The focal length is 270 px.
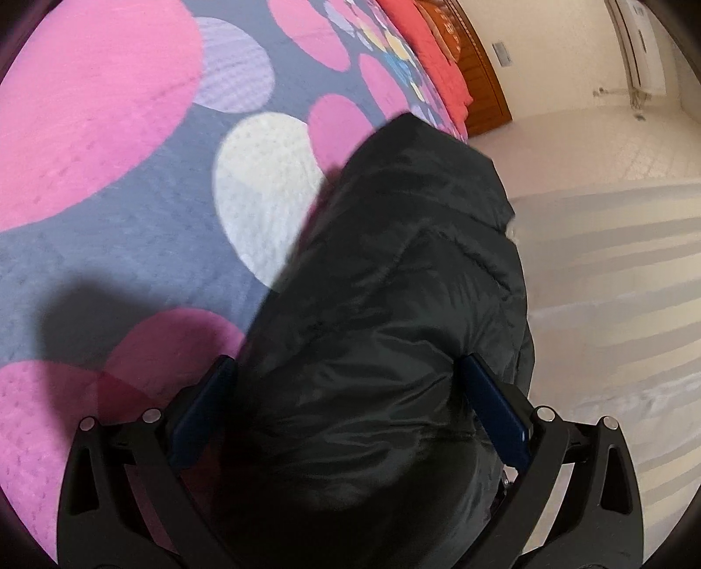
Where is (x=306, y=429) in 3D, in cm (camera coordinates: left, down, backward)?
(1.5, 4.8, -7.8)

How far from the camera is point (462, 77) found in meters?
1.021

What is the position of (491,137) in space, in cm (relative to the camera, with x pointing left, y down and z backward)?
(-88.2, -92.2, -134.6)

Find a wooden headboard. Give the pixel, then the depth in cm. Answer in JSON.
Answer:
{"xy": [482, 75], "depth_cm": 110.3}

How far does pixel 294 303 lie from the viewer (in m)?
0.098

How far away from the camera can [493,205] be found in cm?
14.0

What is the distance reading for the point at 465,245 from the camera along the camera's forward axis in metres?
0.121

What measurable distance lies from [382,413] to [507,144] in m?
1.676

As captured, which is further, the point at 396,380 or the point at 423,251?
the point at 423,251

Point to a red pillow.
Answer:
(434, 57)

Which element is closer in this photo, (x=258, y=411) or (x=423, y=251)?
(x=258, y=411)

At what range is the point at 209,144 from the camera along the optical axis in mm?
102

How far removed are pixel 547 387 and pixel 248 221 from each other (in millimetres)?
727

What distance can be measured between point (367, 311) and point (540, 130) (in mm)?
1766

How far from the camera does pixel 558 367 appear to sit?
1.713ft

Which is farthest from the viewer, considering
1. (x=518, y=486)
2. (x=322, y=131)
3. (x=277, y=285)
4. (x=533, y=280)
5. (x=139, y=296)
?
(x=533, y=280)

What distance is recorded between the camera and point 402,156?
13.0 centimetres

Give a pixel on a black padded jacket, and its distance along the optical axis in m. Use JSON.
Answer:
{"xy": [394, 307], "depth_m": 0.098}

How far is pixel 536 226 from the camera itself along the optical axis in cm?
78.4

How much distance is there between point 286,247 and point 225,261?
3.8 centimetres
